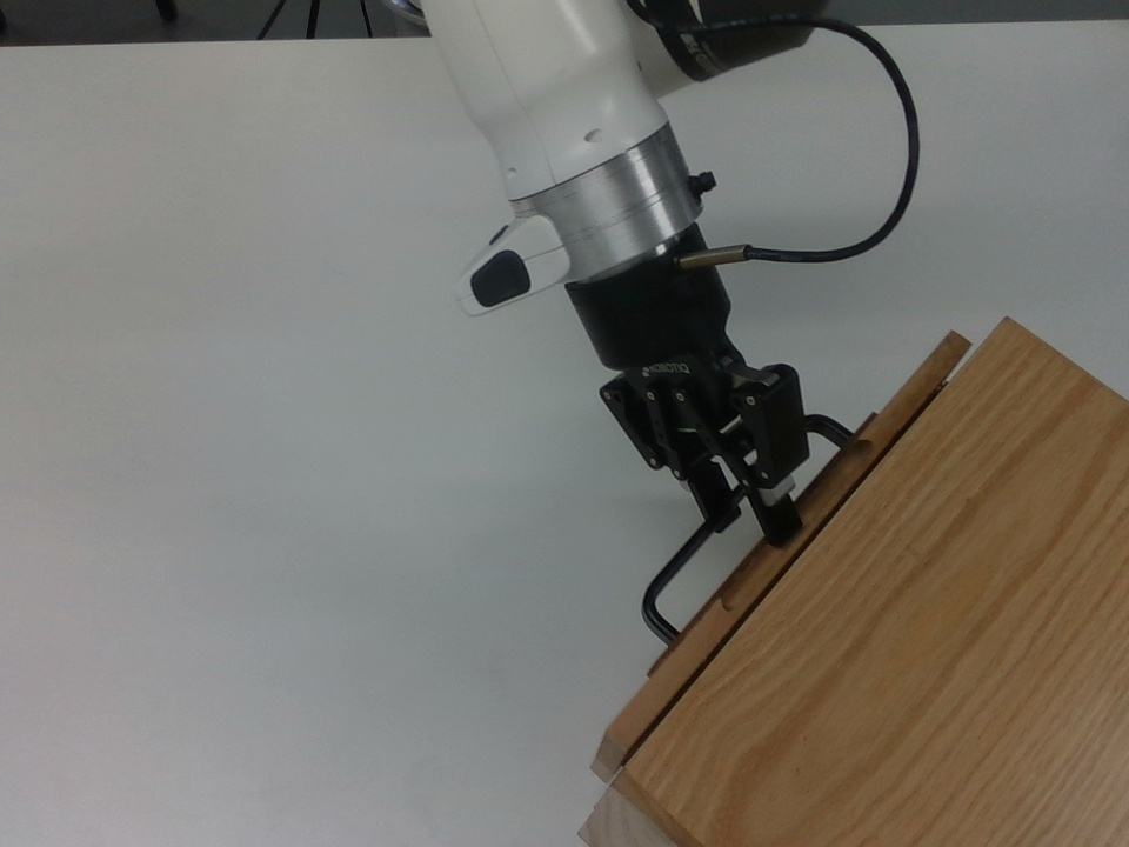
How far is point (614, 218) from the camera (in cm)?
48.9
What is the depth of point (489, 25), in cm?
46.3
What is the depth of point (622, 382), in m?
0.606
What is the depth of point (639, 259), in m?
0.508
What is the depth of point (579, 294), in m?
0.530
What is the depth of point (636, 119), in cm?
48.4
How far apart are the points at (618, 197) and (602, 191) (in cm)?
0.8
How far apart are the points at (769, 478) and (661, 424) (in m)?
0.072
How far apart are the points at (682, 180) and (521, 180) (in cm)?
7.7
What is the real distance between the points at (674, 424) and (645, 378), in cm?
3.0
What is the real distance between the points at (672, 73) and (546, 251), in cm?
12.4
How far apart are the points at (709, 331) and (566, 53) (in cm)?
14.9
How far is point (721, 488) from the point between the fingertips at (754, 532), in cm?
3.2
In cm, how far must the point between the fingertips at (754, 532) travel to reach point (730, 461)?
6.3
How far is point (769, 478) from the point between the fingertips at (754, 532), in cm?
7.2
